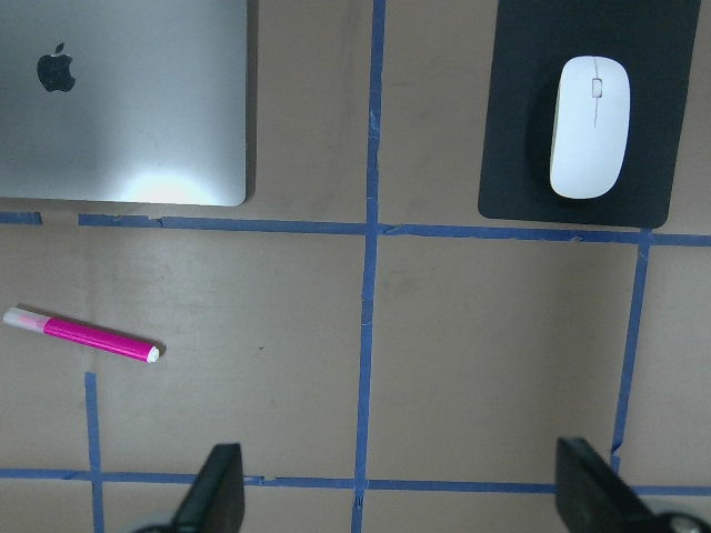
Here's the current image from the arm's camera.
(1) how wide the mouse is?
Solution: approx. 2.4 inches
(2) How far does the camera sit from the mouse?
Solution: approx. 16.1 inches
(3) What would a ruler say the mouse is, lengthwise?
Solution: approx. 4.4 inches
